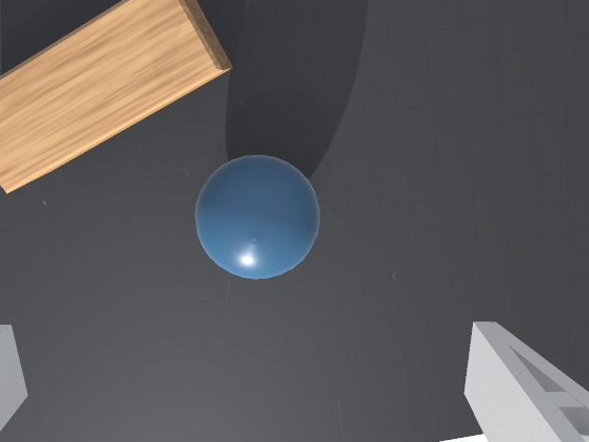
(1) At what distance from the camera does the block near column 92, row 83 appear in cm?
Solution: ~12.9 cm.
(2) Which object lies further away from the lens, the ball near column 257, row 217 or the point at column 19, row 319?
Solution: The point at column 19, row 319.
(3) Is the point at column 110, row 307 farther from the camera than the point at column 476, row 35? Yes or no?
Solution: Yes.
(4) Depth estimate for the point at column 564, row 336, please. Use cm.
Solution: ~20.2 cm.
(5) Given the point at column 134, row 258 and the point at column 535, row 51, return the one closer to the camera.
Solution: The point at column 535, row 51.
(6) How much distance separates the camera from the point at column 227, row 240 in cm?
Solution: ~13.7 cm.
